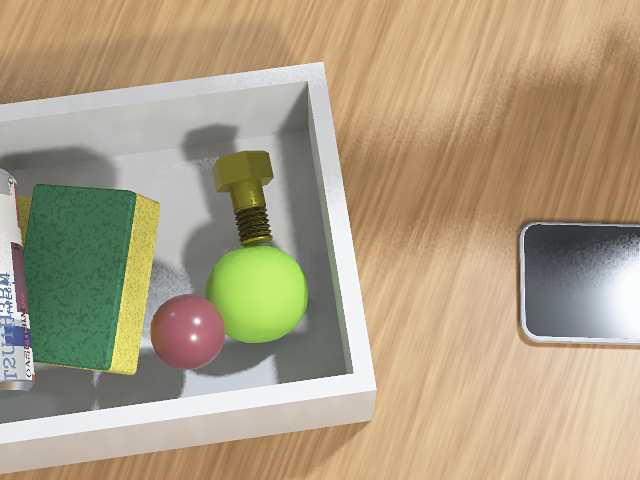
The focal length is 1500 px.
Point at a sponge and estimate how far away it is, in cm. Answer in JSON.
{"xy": [88, 275], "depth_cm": 83.4}
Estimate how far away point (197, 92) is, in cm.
87.9
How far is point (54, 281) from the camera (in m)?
0.841
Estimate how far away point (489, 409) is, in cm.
89.1
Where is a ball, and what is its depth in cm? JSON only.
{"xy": [187, 332], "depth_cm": 83.3}
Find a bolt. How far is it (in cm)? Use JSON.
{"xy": [246, 192], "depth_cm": 86.8}
